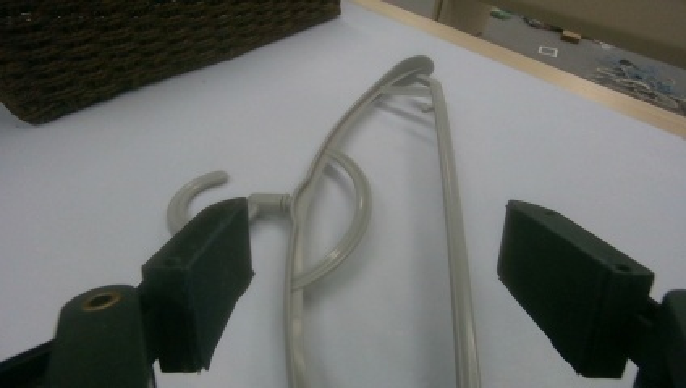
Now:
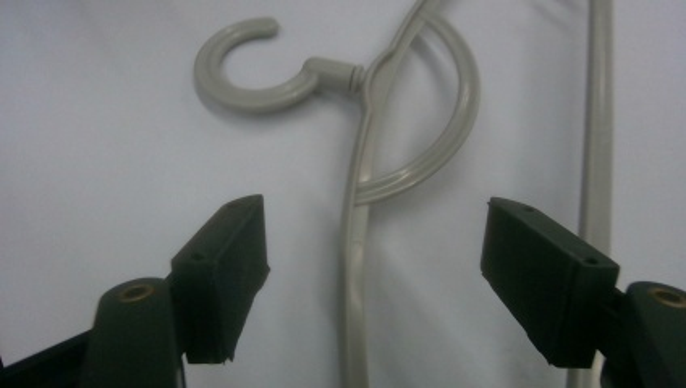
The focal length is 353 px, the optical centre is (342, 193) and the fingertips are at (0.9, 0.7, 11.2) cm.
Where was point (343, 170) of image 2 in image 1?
[283, 268]
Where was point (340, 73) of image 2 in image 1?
[273, 201]
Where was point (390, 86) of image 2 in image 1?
[310, 204]
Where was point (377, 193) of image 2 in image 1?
[311, 277]
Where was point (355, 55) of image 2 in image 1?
[282, 188]
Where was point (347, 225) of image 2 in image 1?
[287, 307]
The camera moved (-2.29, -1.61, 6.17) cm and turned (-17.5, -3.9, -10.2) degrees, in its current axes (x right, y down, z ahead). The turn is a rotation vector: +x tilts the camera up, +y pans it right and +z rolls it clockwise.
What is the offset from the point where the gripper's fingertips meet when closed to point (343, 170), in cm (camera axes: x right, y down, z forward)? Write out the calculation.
Match in image 1: (283, 268)
Lens distortion: small
Without the rotation = (283, 268) rotated by (17.5, 3.9, 10.2) degrees = (306, 150)
Disparity in x = 306 − 343 = -37 px
Pixels from centre = 306 − 342 = -36 px
Depth = (focal length × move right − pixels from centre × move ahead) / disparity = (353 × (-2.29) − (-36) × 6.17) / (-37) = (-808.37 − (-222.12)) / (-37) = -586.25 / (-37) = 15.8 cm
Right of the camera = (x − centre x) × depth / focal length = (343 − 342) × 15.8 / 353 = 0.0 cm
Down from the camera = (y − centre y) × depth / focal length = (170 − 193) × 15.8 / 353 = -1.0 cm
From the fingertips = (right, down, depth) − fingertips = (0.0, -1.0, 15.8) − (0.9, 0.7, 11.2) = (-0.9, -1.7, 4.6) cm
Would closing now pinch that exact spot? no
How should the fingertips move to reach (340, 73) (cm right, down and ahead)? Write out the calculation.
Match in image 1: (273, 201)
Lens distortion: small
Without the rotation = (273, 201) rotated by (17.5, 3.9, 10.2) degrees = (305, 81)
Disparity in x = 305 − 340 = -35 px
Pixels from centre = 305 − 342 = -37 px
Depth = (focal length × move right − pixels from centre × move ahead) / disparity = (353 × (-2.29) − (-37) × 6.17) / (-35) = (-808.37 − (-228.29)) / (-35) = -580.08 / (-35) = 16.6 cm
Right of the camera = (x − centre x) × depth / focal length = (340 − 342) × 16.6 / 353 = -0.1 cm
Down from the camera = (y − centre y) × depth / focal length = (73 − 193) × 16.6 / 353 = -5.6 cm
From the fingertips = (right, down, depth) − fingertips = (-0.1, -5.6, 16.6) − (0.9, 0.7, 11.2) = (-1.0, -6.3, 5.4) cm
Would closing now pinch that exact spot? no
